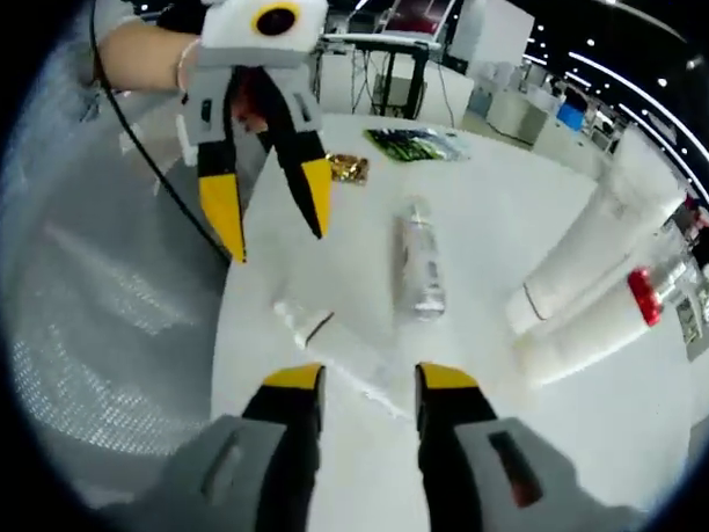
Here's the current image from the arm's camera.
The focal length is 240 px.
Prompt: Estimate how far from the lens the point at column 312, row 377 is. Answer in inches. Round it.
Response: 4 in.

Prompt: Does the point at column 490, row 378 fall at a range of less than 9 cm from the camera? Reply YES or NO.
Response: NO.

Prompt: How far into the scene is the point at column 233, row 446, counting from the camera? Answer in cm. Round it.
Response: 5 cm.

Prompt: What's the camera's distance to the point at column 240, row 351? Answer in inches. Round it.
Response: 10 in.

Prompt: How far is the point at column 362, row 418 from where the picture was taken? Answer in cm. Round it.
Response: 20 cm.

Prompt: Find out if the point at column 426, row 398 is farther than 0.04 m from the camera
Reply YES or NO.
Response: YES.

